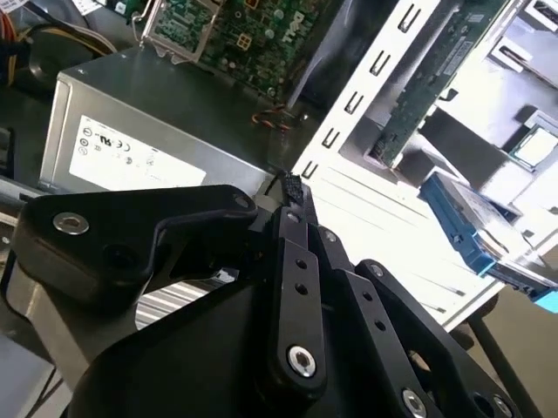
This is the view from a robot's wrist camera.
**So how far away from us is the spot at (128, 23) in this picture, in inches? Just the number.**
12

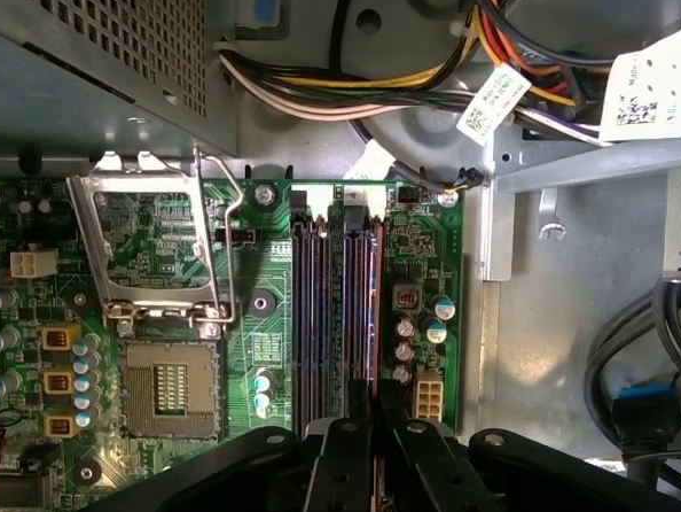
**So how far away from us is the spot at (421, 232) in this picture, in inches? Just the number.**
7

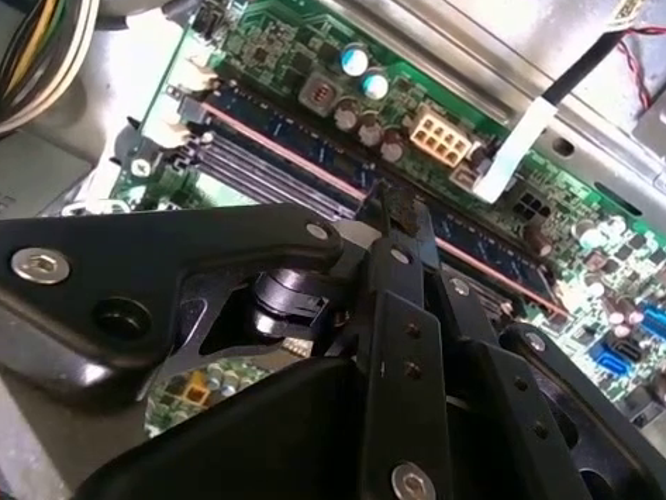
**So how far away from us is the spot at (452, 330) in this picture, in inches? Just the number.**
4

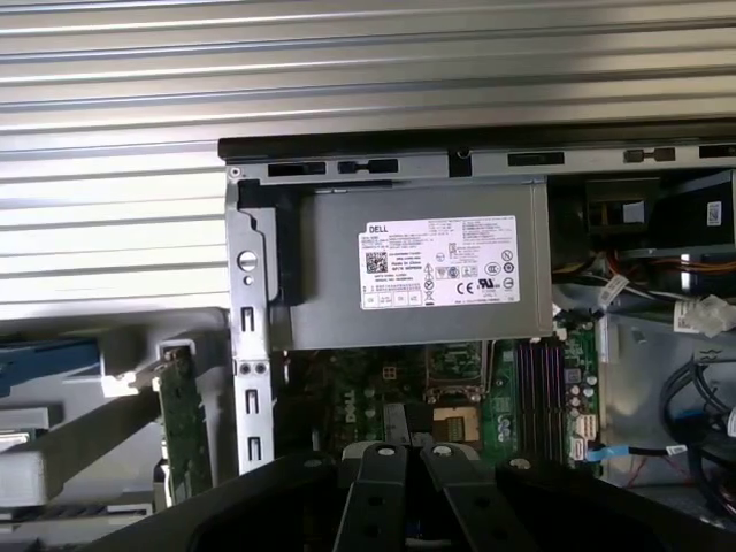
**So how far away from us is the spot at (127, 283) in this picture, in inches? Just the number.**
15

